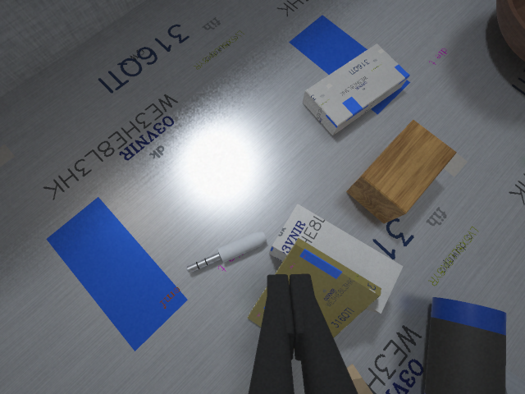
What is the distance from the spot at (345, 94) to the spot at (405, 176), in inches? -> 4 inches
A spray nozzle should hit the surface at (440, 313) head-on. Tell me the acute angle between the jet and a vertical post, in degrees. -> 80°
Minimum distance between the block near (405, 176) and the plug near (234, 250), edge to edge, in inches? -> 3 inches
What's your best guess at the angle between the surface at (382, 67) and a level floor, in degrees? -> 0°
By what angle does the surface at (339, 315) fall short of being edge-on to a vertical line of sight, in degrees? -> 40°
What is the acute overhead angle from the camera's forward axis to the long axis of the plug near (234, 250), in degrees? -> 63°
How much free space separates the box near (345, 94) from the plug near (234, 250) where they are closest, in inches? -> 5 inches
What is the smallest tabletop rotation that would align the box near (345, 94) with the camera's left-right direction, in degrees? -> 37°
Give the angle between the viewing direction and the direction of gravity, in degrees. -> 16°
